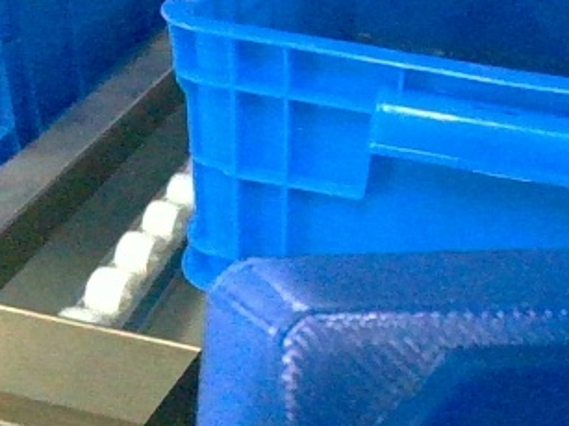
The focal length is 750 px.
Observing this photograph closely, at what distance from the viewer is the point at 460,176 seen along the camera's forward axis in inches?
13.52

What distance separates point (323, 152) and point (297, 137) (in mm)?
14

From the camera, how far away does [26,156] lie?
51.9 cm

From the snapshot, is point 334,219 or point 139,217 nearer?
point 334,219

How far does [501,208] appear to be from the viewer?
1.140 ft

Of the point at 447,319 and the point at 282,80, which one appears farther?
the point at 282,80

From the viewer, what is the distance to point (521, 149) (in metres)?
0.311

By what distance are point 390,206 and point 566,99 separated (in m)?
0.103

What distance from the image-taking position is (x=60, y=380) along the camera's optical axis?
0.424 meters

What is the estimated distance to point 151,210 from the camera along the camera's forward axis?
511 mm

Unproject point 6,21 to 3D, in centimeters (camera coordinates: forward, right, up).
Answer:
(50.4, -17.9, 12.6)

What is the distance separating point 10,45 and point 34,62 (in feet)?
0.106

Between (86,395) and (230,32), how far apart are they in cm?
21.6

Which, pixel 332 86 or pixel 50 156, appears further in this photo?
pixel 50 156

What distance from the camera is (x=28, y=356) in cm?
42.0

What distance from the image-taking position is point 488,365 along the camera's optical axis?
6.8cm

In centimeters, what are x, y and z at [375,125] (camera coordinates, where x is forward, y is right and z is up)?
(32.7, 4.0, 3.9)
